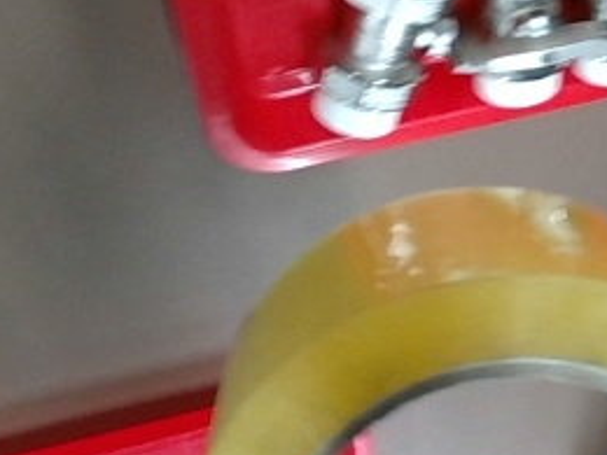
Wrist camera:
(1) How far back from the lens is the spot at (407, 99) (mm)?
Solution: It's roughly 421 mm from the lens.
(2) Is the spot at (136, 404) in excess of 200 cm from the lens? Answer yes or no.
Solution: no
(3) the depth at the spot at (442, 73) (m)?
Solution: 0.435 m, roughly.
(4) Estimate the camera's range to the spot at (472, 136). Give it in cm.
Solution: Looks like 49.5 cm.
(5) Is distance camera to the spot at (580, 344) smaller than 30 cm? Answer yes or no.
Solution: yes
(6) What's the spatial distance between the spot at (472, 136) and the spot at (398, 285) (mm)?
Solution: About 367 mm, straight-line.
